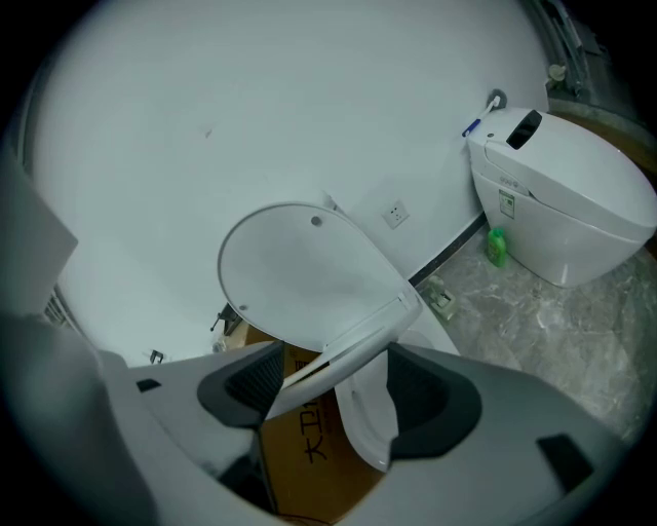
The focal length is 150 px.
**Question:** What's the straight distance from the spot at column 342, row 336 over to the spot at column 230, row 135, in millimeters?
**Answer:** 653 millimeters

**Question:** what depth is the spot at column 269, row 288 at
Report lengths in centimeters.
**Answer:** 32.1 centimeters

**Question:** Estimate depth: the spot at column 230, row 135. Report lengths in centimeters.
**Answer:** 29.4 centimeters

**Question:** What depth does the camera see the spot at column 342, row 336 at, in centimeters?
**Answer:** 44.6 centimeters

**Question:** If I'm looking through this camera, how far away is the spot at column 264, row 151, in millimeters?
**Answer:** 342 millimeters

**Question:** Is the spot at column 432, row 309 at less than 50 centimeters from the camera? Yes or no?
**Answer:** no

